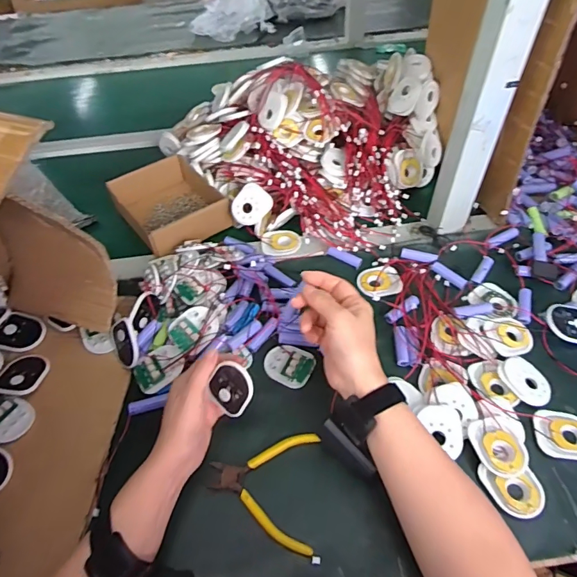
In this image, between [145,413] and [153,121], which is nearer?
[145,413]

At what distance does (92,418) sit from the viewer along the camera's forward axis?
0.484 metres

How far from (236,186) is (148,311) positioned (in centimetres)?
24.4

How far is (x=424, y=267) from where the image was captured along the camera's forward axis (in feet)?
1.964

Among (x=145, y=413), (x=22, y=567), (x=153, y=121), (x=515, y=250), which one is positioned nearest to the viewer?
(x=22, y=567)

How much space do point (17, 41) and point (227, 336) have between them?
48.82 inches

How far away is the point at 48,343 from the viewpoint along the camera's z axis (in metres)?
0.541

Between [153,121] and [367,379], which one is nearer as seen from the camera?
[367,379]

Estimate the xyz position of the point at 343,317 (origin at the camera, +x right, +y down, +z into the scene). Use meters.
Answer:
(0.052, 0.027, 0.411)

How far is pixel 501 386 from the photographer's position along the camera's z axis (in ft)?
1.609

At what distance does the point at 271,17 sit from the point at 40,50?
0.647 metres

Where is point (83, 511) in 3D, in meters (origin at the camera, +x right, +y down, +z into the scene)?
(-0.200, 0.218, 0.424)

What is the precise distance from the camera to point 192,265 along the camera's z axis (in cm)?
58.2

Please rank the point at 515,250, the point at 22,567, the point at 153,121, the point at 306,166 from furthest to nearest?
1. the point at 153,121
2. the point at 306,166
3. the point at 515,250
4. the point at 22,567

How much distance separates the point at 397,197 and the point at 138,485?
1.702 feet

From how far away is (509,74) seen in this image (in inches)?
18.19

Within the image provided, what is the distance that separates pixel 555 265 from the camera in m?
0.587

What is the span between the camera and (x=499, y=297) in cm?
56.3

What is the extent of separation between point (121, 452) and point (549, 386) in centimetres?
47.0

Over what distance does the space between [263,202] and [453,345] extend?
32.0 cm

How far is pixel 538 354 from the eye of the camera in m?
0.511

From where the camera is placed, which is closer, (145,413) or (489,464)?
(489,464)

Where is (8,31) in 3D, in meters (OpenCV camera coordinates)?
(-0.816, -0.751, 1.270)
